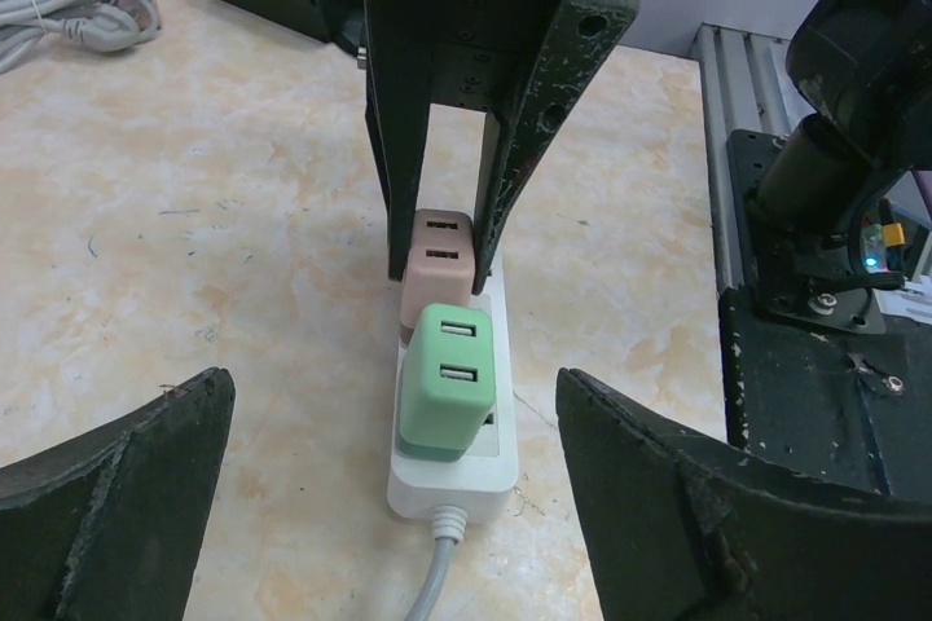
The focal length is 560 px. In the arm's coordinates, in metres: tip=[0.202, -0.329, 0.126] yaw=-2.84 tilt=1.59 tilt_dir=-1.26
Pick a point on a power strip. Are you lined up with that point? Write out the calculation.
Power strip: pixel (469, 484)
Going straight down, the gripper lands at: (386, 536)
Offset right in the picture ≈ 0.030 m
Offset up in the picture ≈ 0.006 m
Picture right, in the arm's axes = (cos(yaw), sin(yaw)) = (cos(-2.84), sin(-2.84)) = (-0.955, -0.297)
Picture up, in the arm's axes = (-sin(yaw), cos(yaw)) = (0.297, -0.955)
Move = offset right × picture right + offset up × picture up = 0.030 × (-0.955, -0.297) + 0.006 × (0.297, -0.955) = (-0.027, -0.015) m
Target = tip + move = (0.202, -0.329) + (-0.027, -0.015) = (0.175, -0.344) m
Distance to move = √((-0.027)² + (-0.015)²) = 0.031 m
Lined up (within 0.02 m)? 0.031 ≥ 0.02, so no
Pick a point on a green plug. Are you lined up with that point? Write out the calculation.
Green plug: pixel (445, 382)
Going straight down, the gripper lands at: (386, 536)
Offset right in the picture ≈ 0.018 m
Offset up in the picture ≈ 0.016 m
Picture right, in the arm's axes = (cos(yaw), sin(yaw)) = (cos(-2.84), sin(-2.84)) = (-0.955, -0.297)
Picture up, in the arm's axes = (-sin(yaw), cos(yaw)) = (0.297, -0.955)
Move = offset right × picture right + offset up × picture up = 0.018 × (-0.955, -0.297) + 0.016 × (0.297, -0.955) = (-0.012, -0.021) m
Target = tip + move = (0.202, -0.329) + (-0.012, -0.021) = (0.190, -0.350) m
Distance to move = √((-0.012)² + (-0.021)²) = 0.024 m
Lined up (within 0.02 m)? 0.024 ≥ 0.02, so no
